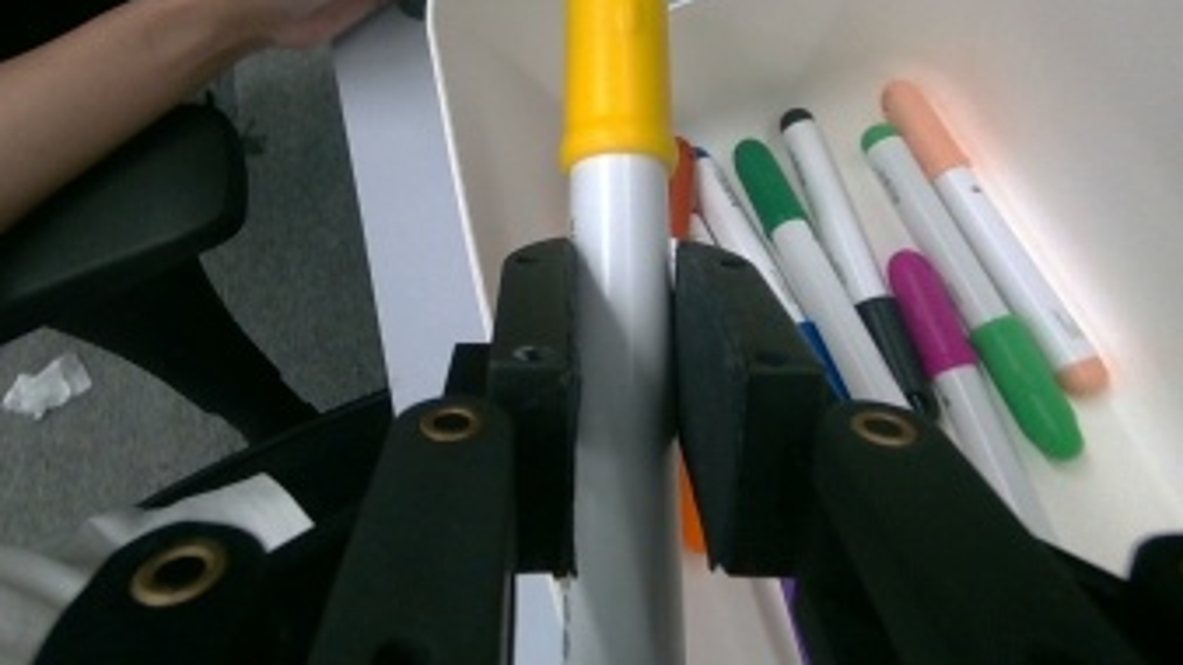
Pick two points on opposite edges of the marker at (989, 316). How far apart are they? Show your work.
Physical span: about 13.2 cm
Edge pixels: (880, 123), (1068, 455)
Span in pixels = sqrt((1068 - 880)^2 + (455 - 123)^2) = 382 px
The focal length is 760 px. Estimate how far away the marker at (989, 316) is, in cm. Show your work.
Distance = focal length * physical span / span in pixels = 760 * 13.2 / 382 = 26.3 cm
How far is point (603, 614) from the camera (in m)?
0.083
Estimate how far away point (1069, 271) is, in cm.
26.1
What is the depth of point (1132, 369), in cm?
24.6
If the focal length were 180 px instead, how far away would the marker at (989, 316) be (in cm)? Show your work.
Distance = focal length * physical span / span in pixels = 180 * 13.2 / 382 = 6.2 cm
